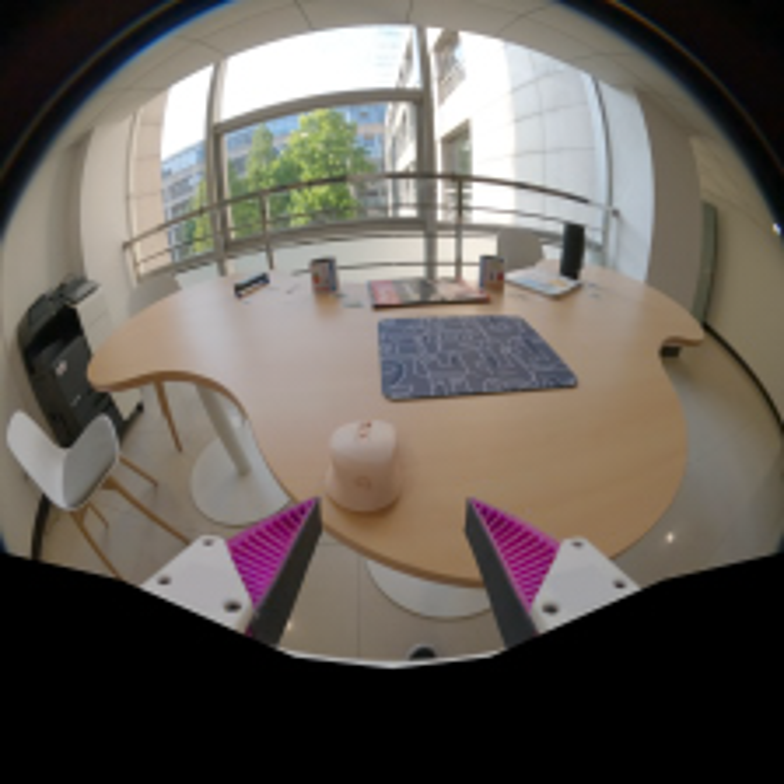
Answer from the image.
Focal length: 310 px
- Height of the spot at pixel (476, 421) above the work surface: 0 centimeters
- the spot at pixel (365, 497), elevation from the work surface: 2 centimeters
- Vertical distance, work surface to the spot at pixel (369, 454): 4 centimeters
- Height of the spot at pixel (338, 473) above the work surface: 3 centimeters
